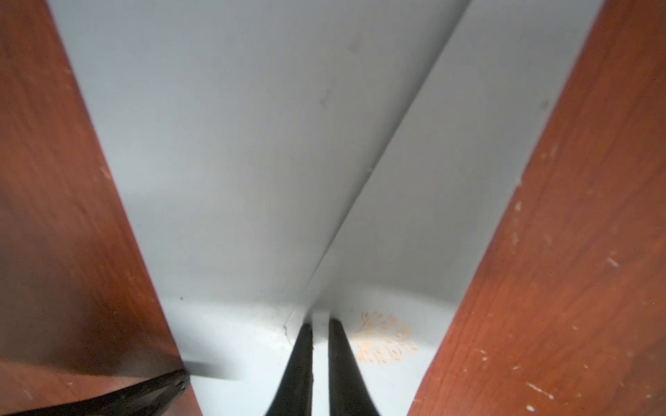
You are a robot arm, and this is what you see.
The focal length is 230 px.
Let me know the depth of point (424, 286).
Approximately 7.8 cm.
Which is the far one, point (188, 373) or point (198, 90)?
Point (188, 373).
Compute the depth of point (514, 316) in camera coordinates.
Approximately 8.3 cm.
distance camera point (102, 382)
Approximately 12.4 cm.
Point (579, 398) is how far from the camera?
Approximately 10.5 cm.
